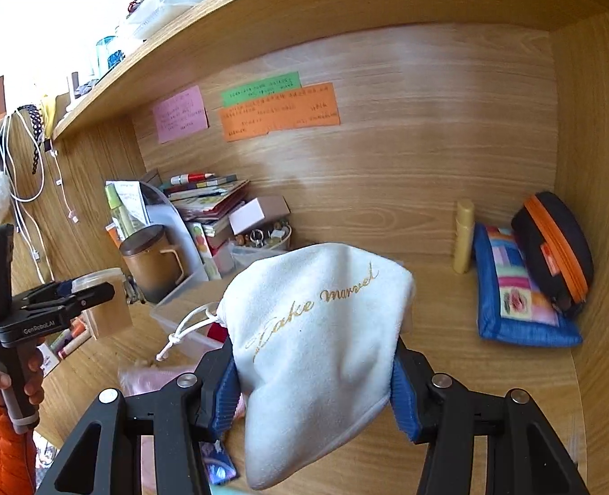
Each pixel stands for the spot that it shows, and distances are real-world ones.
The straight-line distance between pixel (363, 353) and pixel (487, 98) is 14.0 inches.
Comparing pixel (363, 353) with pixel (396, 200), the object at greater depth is pixel (396, 200).
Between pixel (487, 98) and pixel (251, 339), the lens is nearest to pixel (251, 339).
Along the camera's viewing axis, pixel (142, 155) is 21.5 inches out.
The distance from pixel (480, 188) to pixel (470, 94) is 5.2 inches.
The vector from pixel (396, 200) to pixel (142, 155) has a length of 22.0 inches.
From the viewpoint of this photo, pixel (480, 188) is 12.8 inches away.
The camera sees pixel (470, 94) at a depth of 10.5 inches.
